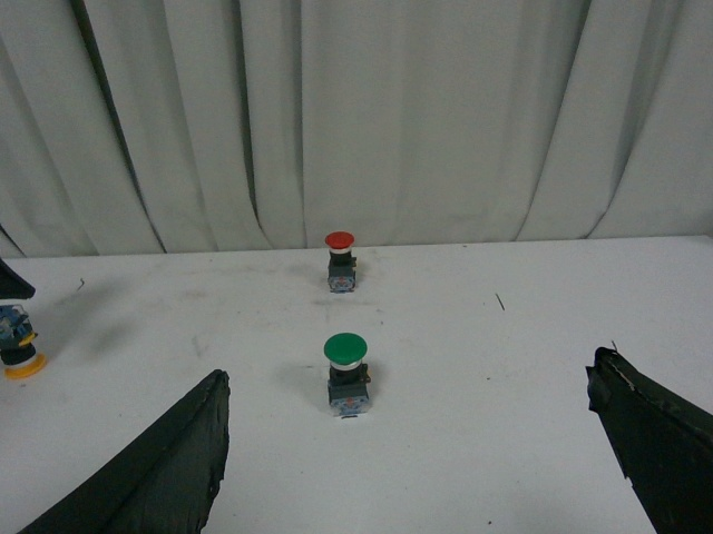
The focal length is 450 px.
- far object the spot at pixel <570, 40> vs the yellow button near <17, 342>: the spot at pixel <570, 40>
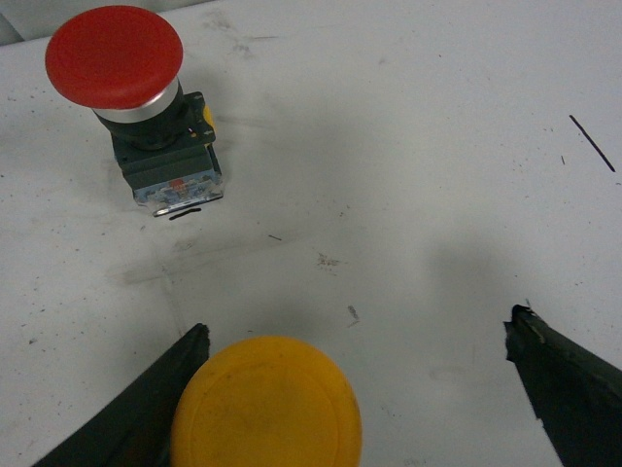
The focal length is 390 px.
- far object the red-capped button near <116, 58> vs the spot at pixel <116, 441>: the red-capped button near <116, 58>
